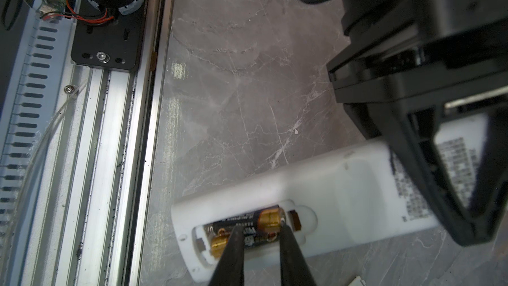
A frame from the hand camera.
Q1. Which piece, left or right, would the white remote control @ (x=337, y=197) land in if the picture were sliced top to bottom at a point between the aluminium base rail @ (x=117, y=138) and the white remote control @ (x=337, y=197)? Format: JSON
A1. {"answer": "right"}

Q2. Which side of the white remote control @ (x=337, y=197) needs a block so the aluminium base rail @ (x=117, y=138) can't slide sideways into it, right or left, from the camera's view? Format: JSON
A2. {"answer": "left"}

